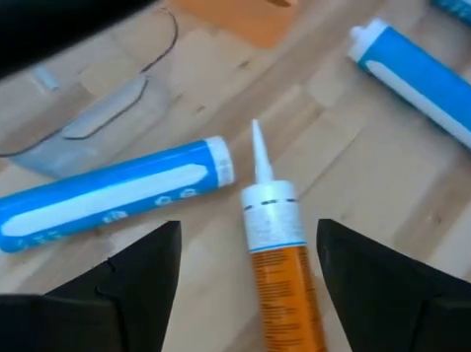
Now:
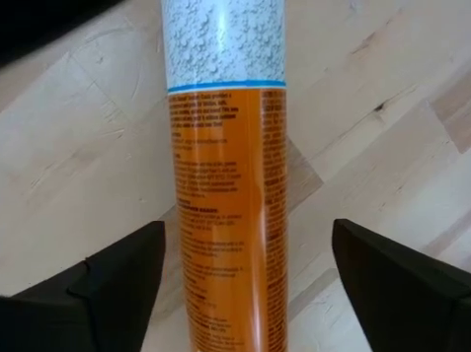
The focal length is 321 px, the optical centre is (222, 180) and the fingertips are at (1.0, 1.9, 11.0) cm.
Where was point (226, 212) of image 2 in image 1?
[289, 307]
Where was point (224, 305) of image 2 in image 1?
out of view
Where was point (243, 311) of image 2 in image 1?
out of view
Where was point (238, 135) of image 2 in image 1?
[289, 267]
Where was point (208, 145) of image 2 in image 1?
[275, 274]
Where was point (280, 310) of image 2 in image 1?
out of view
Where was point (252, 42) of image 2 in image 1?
[288, 227]
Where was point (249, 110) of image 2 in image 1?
[292, 256]
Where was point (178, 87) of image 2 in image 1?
[257, 249]
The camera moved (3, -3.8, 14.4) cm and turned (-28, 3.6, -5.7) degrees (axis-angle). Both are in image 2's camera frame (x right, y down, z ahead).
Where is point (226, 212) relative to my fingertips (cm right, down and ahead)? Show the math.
Same point in image 1: (289, 307)
Lens distortion: small
With the camera's turn undone = (289, 307) rotated by (28, -3.6, 5.7) degrees = (260, 148)
Shift in y = 148 - 212 = -64 px
Pixels from centre = 148 - 180 = -32 px
Depth = (focal length * move down - pixels from centre * move ahead) / shift = (321 * (-3.8) - (-32) * 14.4) / (-64) = (-1219.8 - (-460.8)) / (-64) = -759 / (-64) = 11.9 cm
Right of the camera = (x - centre x) * depth / focal length = (226 - 222) * 11.9 / 321 = 0.1 cm
Down from the camera = (y - centre y) * depth / focal length = (212 - 180) * 11.9 / 321 = 1.2 cm
From the fingertips = (right, down, depth) - fingertips = (0.1, 1.2, 11.9) - (1.0, 1.9, 11.0) = (-0.9, -0.7, 0.9) cm
Between the fingers? maybe
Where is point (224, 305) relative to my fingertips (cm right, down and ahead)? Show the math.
Same point in image 1: out of view, so can't triangulate
Depth: about 13.2 cm
Right of the camera = (x - centre x) * depth / focal length = (224 - 222) * 13.2 / 321 = 0.1 cm
Down from the camera = (y - centre y) * depth / focal length = (305 - 180) * 13.2 / 321 = 5.1 cm
From the fingertips = (right, down, depth) - fingertips = (0.1, 5.1, 13.2) - (1.0, 1.9, 11.0) = (-0.9, 3.2, 2.2) cm
Between the fingers? no
